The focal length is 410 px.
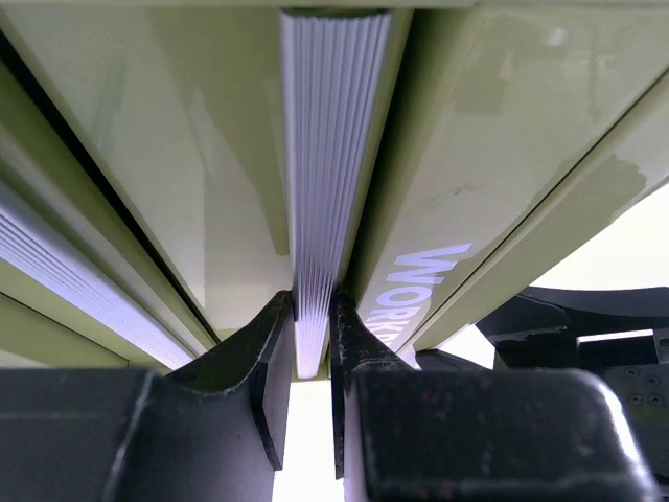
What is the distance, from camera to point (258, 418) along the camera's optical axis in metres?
0.073

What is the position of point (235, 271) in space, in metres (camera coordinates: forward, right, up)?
(0.127, -0.028, -0.005)

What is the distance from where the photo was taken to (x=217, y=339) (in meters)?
0.203

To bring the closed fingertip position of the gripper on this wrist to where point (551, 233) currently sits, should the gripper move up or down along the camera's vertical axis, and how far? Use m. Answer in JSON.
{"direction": "up", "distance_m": 0.022}

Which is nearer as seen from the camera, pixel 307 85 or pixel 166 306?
pixel 307 85

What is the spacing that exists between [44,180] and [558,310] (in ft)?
0.786

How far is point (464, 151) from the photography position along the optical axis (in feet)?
0.212

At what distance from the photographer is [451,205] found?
7.9 cm

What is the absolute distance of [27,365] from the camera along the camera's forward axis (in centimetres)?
16.2

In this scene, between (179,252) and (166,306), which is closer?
(179,252)

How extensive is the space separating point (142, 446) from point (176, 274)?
0.327 feet

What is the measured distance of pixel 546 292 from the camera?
0.762 ft

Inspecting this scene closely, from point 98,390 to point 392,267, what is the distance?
0.081 m

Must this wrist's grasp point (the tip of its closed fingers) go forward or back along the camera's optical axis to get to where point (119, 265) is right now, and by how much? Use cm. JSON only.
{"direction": "back", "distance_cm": 4.0}

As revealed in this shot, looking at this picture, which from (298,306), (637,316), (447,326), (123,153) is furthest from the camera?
(637,316)

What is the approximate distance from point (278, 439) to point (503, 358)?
21.1cm

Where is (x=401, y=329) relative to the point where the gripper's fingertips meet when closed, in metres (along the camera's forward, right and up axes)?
(0.014, 0.035, -0.013)

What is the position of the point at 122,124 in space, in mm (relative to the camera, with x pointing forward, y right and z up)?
(68, -34, 22)

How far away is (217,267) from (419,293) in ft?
0.202

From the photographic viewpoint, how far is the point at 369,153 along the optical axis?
7.1 cm

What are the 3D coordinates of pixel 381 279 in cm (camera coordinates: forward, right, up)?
(11.2, 1.5, -0.7)

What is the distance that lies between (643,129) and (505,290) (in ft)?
0.233

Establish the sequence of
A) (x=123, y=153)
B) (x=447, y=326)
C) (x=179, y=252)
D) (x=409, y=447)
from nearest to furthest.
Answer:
(x=409, y=447) → (x=123, y=153) → (x=179, y=252) → (x=447, y=326)

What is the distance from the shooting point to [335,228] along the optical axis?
9.2 cm

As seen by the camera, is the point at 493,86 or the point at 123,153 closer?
the point at 493,86

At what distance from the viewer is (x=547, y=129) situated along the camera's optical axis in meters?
0.061

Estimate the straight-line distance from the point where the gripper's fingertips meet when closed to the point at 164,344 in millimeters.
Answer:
65
